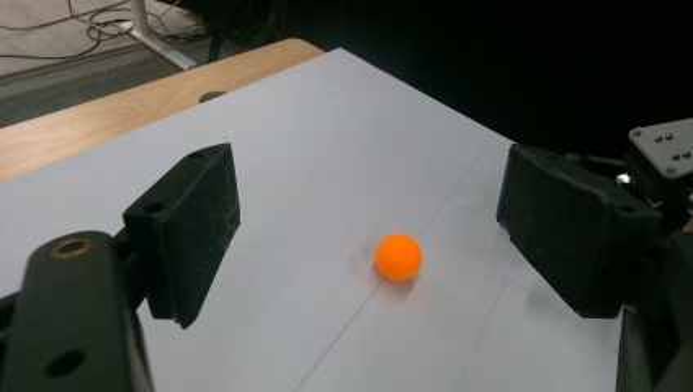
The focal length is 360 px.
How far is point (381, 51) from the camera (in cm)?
138.8
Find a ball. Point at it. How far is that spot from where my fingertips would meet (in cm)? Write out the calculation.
Where the fingertips would meet: pixel (361, 180), depth ≈ 10.8 cm
Ball: pixel (397, 255), depth ≈ 29.2 cm
Forward = object depth - fingertip depth = 29.2 - 10.8 = 18.4 cm
Right of the fingertips ≈ 3.8 cm
Down from the fingertips ≈ 5.4 cm
Distance = √(forward² + right² + down²) = √(18.4² + 3.8² + 5.4²) = 19.5 cm
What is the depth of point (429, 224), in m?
0.37
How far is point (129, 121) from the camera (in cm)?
41.8
